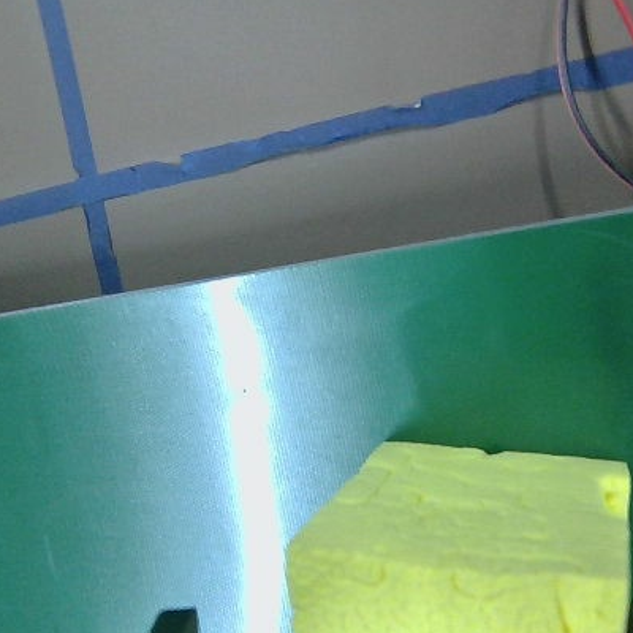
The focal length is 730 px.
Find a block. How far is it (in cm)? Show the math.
Position in the image: (462, 598)
Opposite edges: (288, 591), (629, 591)
Span in the image = 629 - 288 = 341 px
Physical span ~ 6.0 cm
Depth = focal length * physical span / span in the image = 730 * 6.0 / 341 = 12.8 cm
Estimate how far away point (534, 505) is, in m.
0.148
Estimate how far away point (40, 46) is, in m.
0.273
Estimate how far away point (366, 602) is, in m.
0.132
